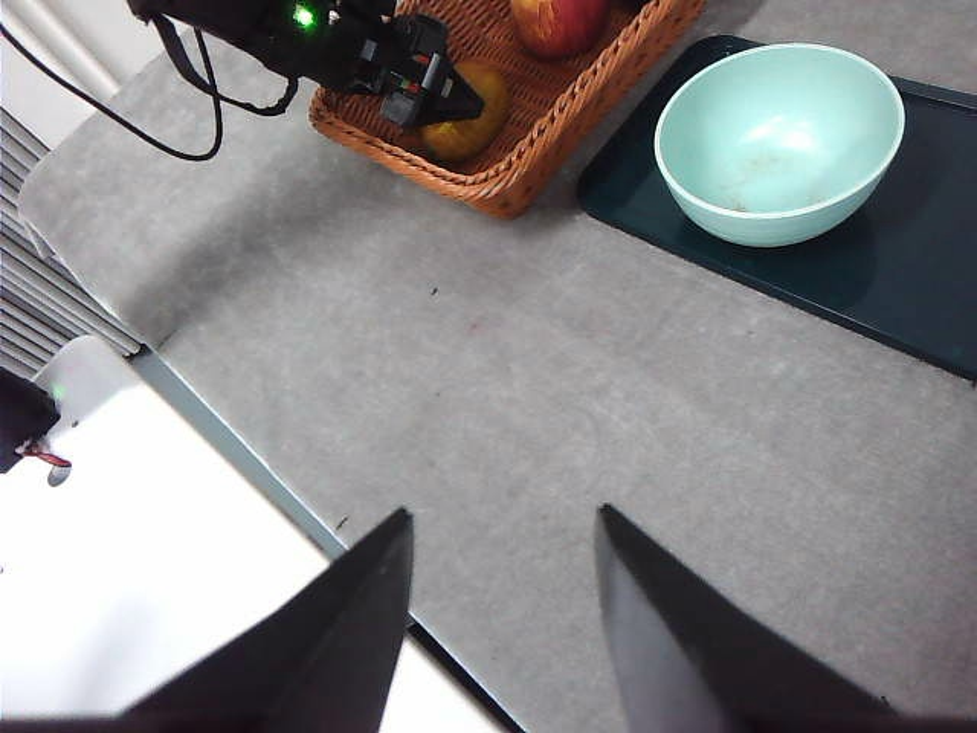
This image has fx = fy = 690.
<question>Would turning the camera left swing it away from or toward the tray at pixel [890, 275]?</question>
<answer>away from</answer>
<question>Which half, top or bottom, does the bowl at pixel [782, 136] occupy after the frame is given a three-quarter turn clockwise?</question>
<answer>top</answer>
